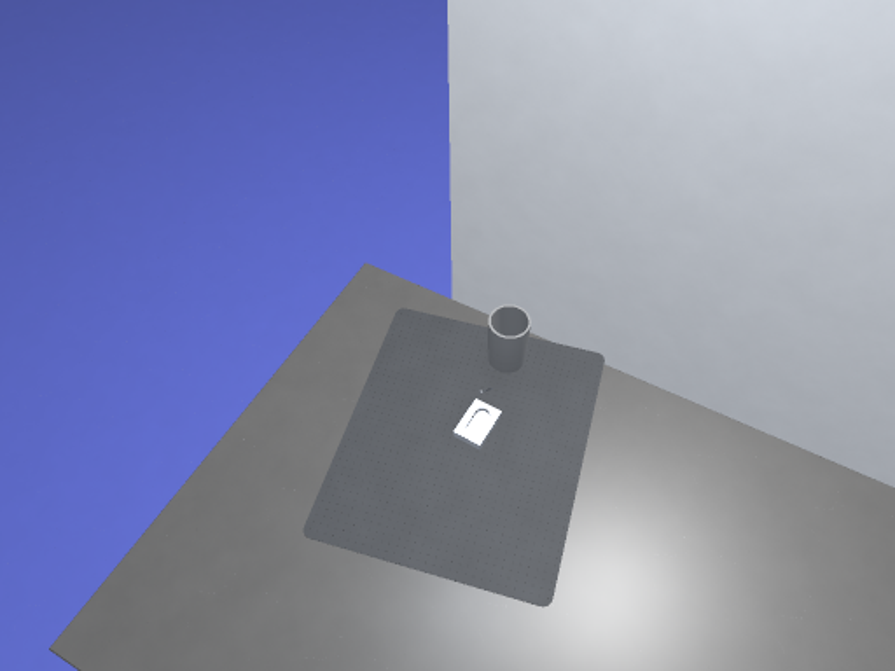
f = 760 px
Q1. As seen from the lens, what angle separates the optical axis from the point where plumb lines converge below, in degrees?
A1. about 36°

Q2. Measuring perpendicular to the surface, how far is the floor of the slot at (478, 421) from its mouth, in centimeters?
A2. about 0.9 cm

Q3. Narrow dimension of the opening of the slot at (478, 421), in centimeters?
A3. about 2.2 cm

